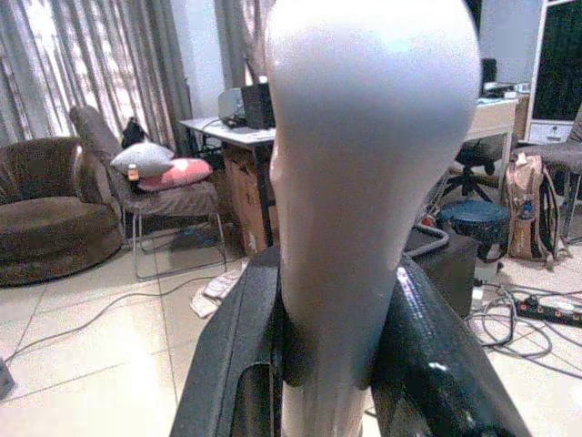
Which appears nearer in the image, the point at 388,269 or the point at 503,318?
the point at 388,269

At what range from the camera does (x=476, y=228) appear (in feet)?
4.20

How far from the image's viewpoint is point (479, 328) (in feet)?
3.80

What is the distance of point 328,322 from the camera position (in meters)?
0.06

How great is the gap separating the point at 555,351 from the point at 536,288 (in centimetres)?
32.7

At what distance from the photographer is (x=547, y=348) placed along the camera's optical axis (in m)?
1.06

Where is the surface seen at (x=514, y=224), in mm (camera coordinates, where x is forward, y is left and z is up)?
(1457, -864, -14)

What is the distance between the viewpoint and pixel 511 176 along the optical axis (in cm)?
145.1

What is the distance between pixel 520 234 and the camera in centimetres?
145.0

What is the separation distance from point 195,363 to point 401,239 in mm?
39

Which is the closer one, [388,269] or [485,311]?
[388,269]

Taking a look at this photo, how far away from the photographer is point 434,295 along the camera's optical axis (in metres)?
0.07

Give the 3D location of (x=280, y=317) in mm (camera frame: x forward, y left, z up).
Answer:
(69, 3, -18)

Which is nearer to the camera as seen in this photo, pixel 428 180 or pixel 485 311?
pixel 428 180

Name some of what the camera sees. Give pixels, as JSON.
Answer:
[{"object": "handle", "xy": [364, 182]}]

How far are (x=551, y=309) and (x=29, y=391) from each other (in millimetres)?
1606

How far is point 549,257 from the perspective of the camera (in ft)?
4.61
